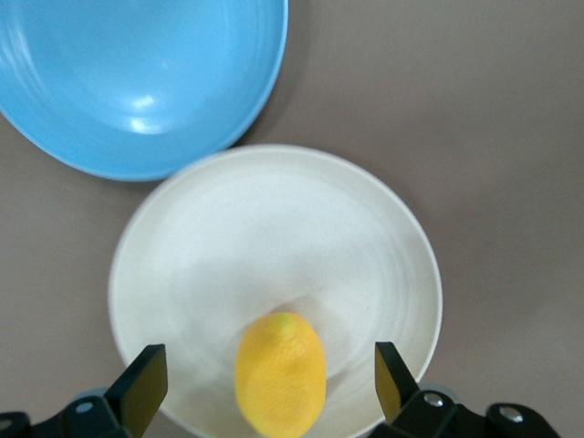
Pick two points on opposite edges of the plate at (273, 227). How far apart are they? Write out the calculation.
Physical size ≈ 22.3 cm
Opposite edges: (109, 291), (442, 291)
Apparent size = 442 − 109 = 333 px
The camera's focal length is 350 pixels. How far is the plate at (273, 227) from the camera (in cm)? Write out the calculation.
Depth = focal length × physical size ÷ apparent size = 350 × 22.3 ÷ 333 = 23.4 cm
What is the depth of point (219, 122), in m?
0.232
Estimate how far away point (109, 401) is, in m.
0.111
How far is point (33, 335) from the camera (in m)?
0.288
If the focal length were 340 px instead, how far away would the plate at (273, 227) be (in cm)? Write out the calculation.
Depth = focal length × physical size ÷ apparent size = 340 × 22.3 ÷ 333 = 22.8 cm
